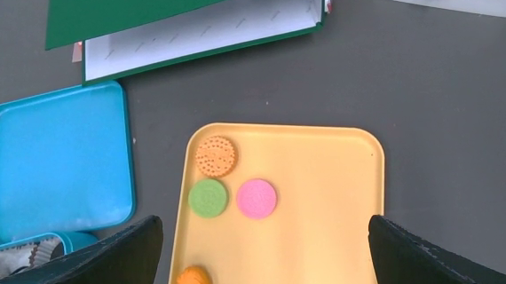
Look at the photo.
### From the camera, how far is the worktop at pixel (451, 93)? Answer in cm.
39cm.

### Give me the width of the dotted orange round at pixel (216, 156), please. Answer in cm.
5cm.

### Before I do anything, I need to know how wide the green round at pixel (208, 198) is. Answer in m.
0.05m.

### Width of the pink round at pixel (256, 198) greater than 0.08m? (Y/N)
N.

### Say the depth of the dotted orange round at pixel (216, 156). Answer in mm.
396mm.

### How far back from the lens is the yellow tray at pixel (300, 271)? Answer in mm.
368mm.

